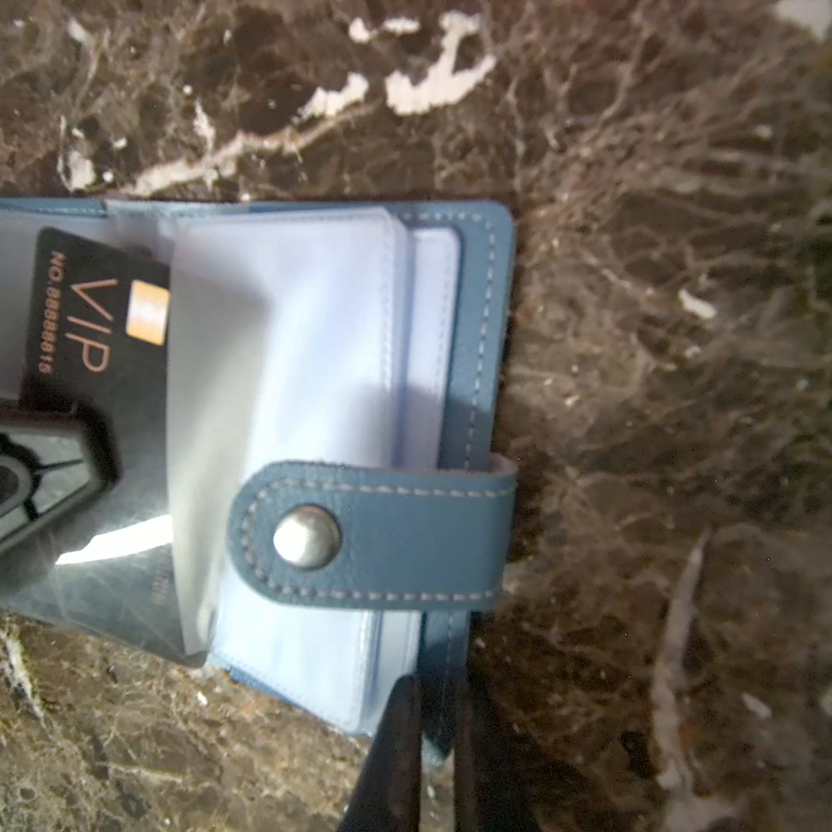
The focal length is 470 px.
Needed: the hand-frame displacement taking the fingertips to the black VIP card near (91, 338).
Answer: It needs 0.075 m to the left, 0.058 m up and 0.040 m forward.
how far up or down should you move the gripper, in its own frame, to line up on the card holder near (322, 361)?
Answer: Just 0.059 m up.
Identify whether the card holder near (322, 361) is left or right of the gripper in the image.
Answer: That's left.
how far in front of the tool tip is the card holder near (322, 361), along the approach
Answer: The card holder near (322, 361): 0.023 m.
